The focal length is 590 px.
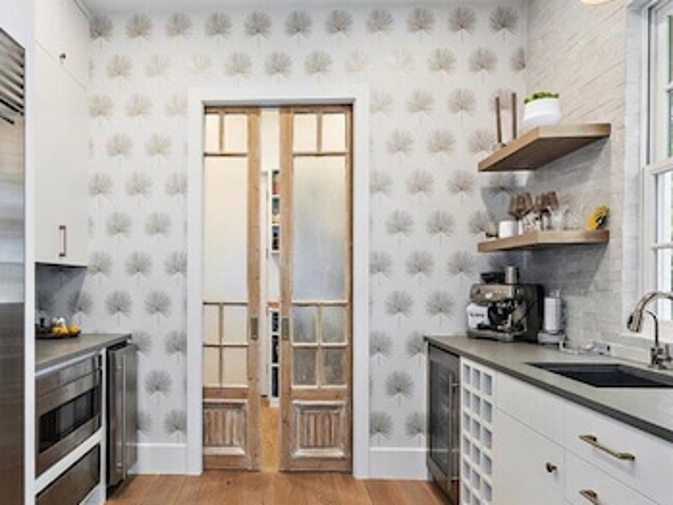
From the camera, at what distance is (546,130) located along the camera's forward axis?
2.97 meters

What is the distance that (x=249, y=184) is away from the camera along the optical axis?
3751 mm

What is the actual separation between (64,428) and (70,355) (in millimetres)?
333

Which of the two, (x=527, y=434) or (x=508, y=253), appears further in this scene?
(x=508, y=253)

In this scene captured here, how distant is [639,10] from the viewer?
2.90 meters

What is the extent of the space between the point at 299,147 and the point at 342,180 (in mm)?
338

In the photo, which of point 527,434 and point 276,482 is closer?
point 527,434

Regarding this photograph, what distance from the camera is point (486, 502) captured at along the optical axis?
8.39 feet

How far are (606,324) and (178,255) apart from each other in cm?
235

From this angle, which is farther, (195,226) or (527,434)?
(195,226)

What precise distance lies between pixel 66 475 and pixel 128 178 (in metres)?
1.88

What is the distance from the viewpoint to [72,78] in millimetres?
3318

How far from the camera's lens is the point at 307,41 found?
3810 millimetres

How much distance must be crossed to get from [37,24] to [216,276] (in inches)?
66.4

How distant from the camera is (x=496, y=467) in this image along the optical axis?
2427 millimetres

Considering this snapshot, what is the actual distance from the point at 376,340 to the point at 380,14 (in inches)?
78.2

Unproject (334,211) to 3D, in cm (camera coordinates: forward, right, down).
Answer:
(384, -3, -25)

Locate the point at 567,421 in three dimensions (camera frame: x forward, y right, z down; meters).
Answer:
(1.88, 0.69, 0.52)

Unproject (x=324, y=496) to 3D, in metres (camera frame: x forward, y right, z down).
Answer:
(3.25, -0.07, 1.38)

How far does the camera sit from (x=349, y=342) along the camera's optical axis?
379cm

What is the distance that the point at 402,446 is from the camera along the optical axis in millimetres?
3660
